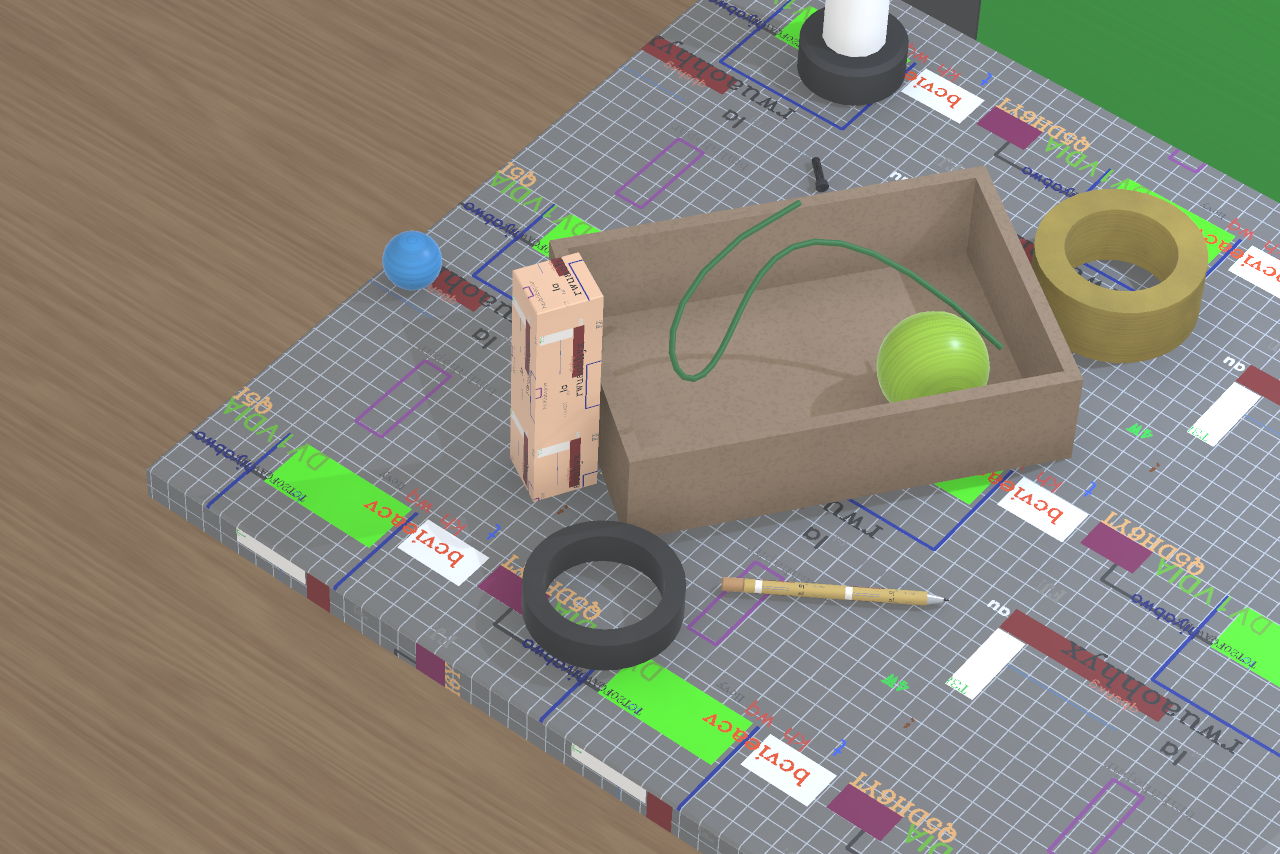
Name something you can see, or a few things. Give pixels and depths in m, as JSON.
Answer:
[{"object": "bolt", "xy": [819, 176], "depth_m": 3.010}, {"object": "box", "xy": [555, 376], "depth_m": 2.731}]

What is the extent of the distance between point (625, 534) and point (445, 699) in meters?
1.08

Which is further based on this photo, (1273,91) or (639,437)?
(1273,91)

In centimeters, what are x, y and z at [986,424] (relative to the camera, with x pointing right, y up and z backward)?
(22.1, 0.2, -280.4)

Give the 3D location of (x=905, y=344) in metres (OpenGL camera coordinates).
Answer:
(0.171, 0.053, -2.821)

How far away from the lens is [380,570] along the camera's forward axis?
2770mm

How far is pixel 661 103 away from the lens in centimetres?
306.4

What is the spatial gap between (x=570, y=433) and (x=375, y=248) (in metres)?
1.44

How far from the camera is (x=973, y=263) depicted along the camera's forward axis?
2958 mm

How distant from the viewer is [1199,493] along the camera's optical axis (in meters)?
2.83

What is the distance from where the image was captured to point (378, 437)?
2845mm

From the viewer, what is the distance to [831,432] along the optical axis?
276.8 centimetres

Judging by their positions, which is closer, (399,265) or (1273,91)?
(399,265)

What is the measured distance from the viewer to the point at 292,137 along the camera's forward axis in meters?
4.29

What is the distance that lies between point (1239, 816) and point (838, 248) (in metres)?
0.50

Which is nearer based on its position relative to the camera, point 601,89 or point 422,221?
point 601,89

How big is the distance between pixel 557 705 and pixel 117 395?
143.2cm

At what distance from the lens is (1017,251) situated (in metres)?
2.87
